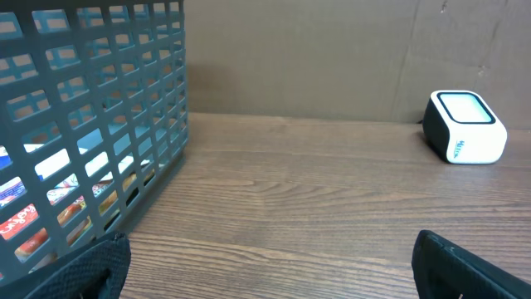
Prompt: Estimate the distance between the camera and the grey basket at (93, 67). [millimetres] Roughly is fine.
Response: 199

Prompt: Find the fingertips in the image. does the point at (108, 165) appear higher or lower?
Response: higher

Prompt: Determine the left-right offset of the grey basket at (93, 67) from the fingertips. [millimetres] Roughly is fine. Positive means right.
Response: -129

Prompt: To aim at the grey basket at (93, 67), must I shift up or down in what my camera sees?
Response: up

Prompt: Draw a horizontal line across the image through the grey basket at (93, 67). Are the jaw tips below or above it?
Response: below

